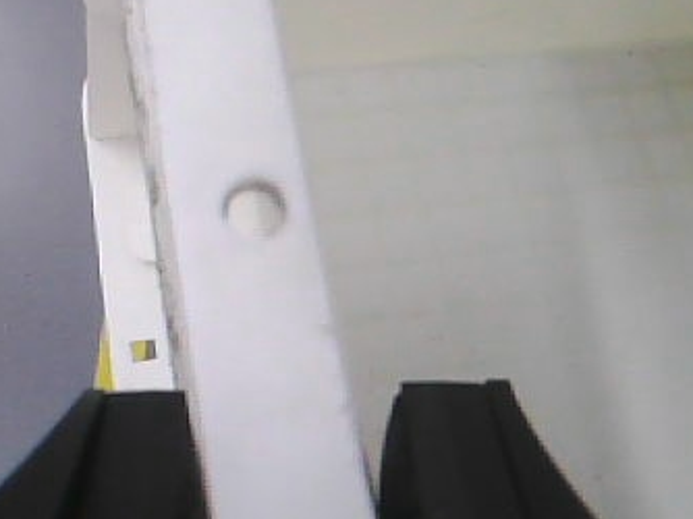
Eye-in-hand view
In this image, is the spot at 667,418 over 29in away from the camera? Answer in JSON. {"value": false}
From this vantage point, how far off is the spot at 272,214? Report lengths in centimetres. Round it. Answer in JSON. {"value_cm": 10}
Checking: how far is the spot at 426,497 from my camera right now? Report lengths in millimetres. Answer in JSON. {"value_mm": 90}
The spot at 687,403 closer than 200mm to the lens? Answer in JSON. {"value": false}
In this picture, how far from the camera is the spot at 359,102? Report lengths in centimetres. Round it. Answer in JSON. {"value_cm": 35}
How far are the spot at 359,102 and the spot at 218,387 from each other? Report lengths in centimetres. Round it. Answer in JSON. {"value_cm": 26}
